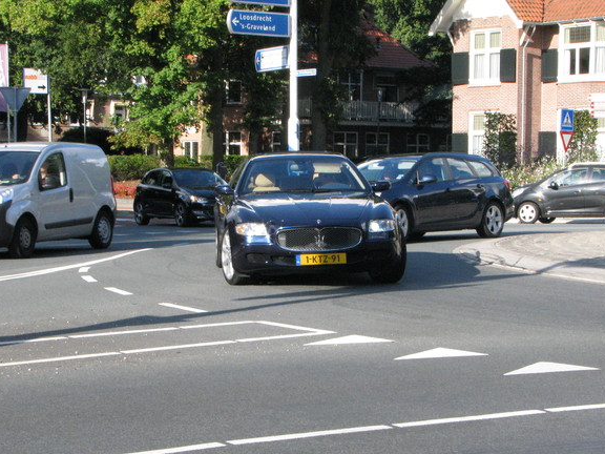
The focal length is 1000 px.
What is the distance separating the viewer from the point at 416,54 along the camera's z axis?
6655 cm

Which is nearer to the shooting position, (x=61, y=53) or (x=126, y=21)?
(x=126, y=21)

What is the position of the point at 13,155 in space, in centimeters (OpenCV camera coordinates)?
(-505, -125, 1751)

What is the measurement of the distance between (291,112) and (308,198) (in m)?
10.3

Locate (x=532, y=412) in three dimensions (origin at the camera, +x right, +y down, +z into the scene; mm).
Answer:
(1343, 1085, 5842)

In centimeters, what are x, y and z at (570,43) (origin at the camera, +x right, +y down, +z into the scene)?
(1113, -760, 4139)

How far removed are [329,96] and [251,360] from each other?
4175cm

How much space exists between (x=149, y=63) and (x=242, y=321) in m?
36.4

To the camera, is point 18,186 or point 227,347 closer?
point 227,347

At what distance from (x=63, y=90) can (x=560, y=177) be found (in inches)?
1475

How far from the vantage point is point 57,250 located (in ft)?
63.6

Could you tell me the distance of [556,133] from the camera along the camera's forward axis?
41.9 metres

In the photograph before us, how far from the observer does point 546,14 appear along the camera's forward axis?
42393 millimetres

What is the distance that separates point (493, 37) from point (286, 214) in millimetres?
33857

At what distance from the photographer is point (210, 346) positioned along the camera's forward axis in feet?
26.8

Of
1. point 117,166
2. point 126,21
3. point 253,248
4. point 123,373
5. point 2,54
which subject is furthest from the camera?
point 117,166

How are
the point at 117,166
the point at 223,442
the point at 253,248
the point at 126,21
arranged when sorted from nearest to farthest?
the point at 223,442 < the point at 253,248 < the point at 126,21 < the point at 117,166

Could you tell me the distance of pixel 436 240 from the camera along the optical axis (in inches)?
780

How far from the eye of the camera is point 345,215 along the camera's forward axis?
11.6 m

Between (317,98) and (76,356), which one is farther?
(317,98)

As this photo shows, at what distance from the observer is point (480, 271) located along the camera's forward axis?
13.8 m

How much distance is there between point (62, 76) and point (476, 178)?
130ft

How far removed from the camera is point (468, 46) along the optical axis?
145ft
